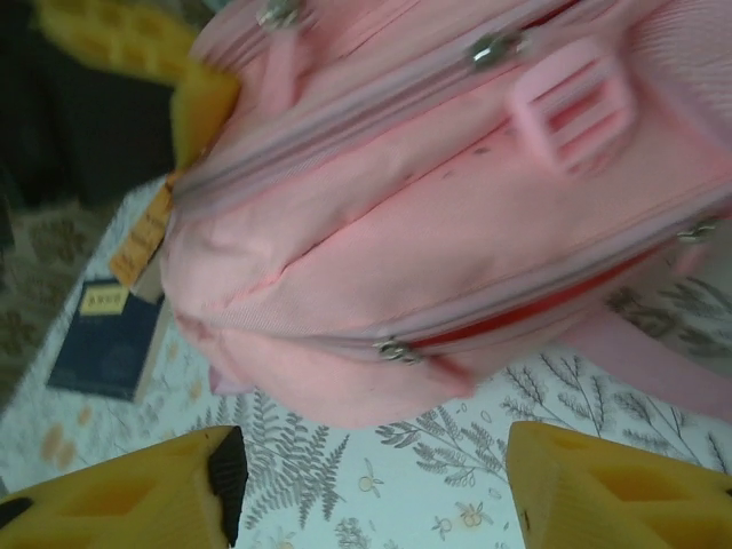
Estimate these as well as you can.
Input: What's the z-distance of point (406,444) from the camera in cm?
Output: 25.3 centimetres
Input: How far is point (430,156) located from point (456,197) in cm?
Output: 1.6 centimetres
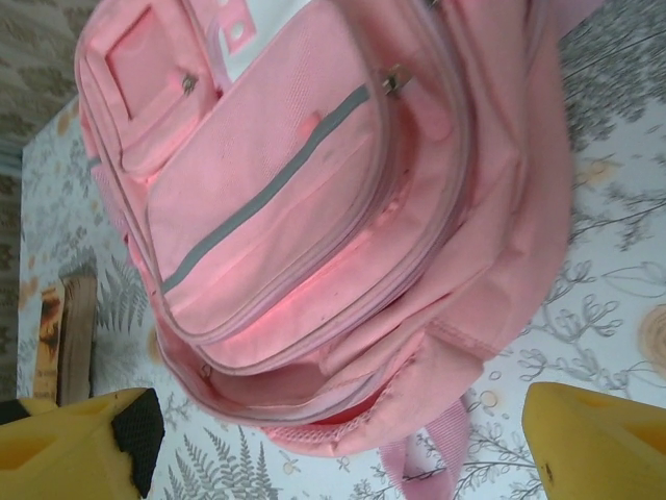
Input: What's the z-distance of point (228,21) from the camera in cm?
Output: 29.1 centimetres
Input: How far is point (228,21) located from point (52,264) in cm?
Output: 45.9 centimetres
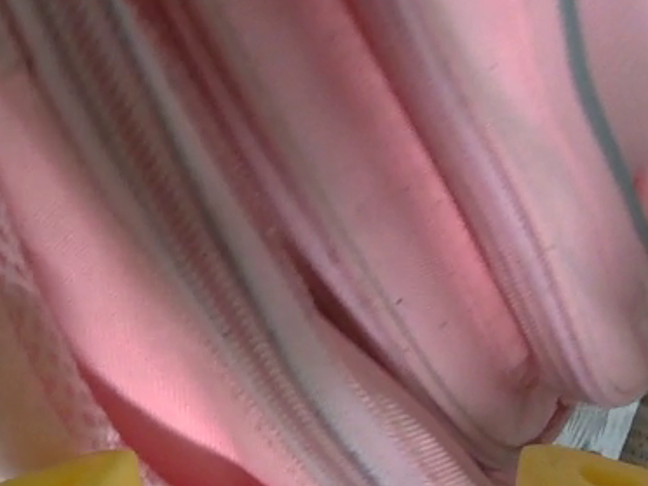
Input: What's the z-distance of point (314,394) from the camera in cm?
Output: 11.6 centimetres
Input: How far is point (168,131) located from point (314,394) in cm?
Output: 5.0 centimetres
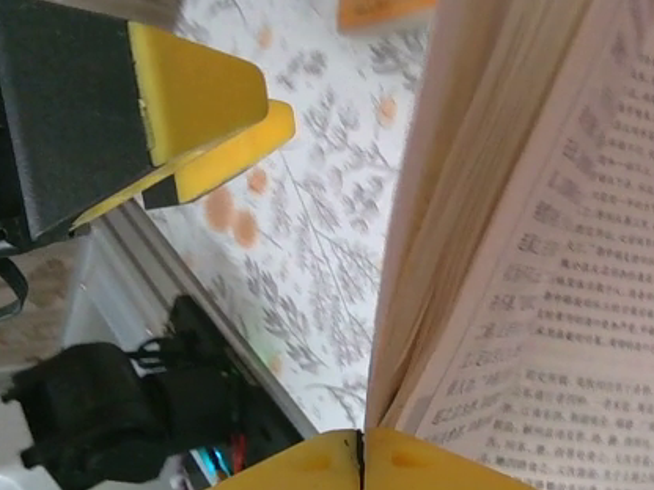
Input: What's the z-distance of point (368,288) from the camera in cm?
Output: 38.2 centimetres
Input: How far is point (275,465) located from point (368,288) in cm?
Output: 30.4 centimetres
